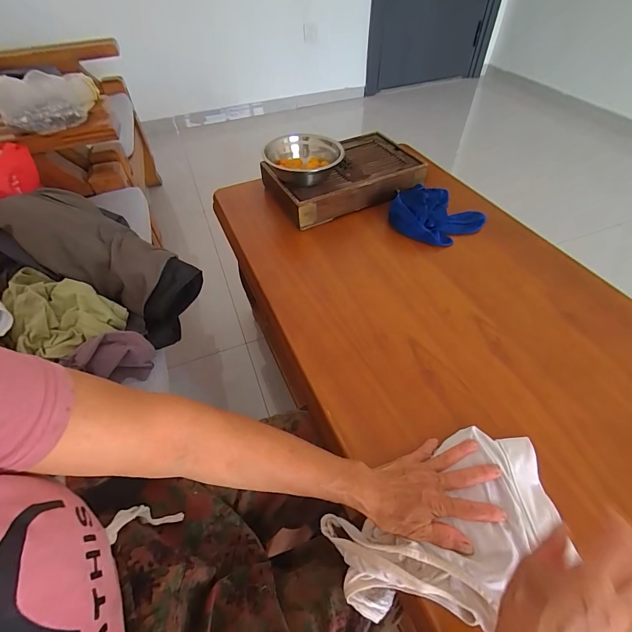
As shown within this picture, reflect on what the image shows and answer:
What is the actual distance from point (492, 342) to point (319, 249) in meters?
0.35

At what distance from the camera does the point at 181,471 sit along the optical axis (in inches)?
11.50

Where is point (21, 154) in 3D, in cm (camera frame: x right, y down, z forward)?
(-64.4, -35.4, 74.8)

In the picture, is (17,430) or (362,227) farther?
(362,227)

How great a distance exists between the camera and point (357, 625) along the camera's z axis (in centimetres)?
34.5

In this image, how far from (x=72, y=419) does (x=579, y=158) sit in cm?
198.2

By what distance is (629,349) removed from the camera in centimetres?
49.0

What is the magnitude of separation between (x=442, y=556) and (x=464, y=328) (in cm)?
32.0

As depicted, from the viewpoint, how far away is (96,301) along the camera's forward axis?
54.9 cm

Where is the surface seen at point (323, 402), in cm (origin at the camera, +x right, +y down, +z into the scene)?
(1.0, 12.2, 48.3)

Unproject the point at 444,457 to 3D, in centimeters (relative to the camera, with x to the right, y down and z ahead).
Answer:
(14.7, 16.2, 39.2)

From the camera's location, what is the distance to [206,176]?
1.98 metres

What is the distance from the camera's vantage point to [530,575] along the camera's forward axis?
0.897 ft

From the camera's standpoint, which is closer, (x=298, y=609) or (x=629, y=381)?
(x=298, y=609)

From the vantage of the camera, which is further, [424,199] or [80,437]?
[424,199]

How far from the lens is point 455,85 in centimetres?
180.2

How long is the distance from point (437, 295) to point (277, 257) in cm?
31.7

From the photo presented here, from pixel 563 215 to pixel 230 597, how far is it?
6.465 ft

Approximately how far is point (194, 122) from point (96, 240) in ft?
6.22

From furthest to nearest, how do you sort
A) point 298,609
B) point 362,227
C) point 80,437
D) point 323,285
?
point 362,227 > point 323,285 > point 298,609 > point 80,437

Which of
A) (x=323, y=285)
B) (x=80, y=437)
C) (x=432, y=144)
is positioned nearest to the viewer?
(x=80, y=437)

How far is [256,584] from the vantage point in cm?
36.8

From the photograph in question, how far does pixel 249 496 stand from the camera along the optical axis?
44.8cm
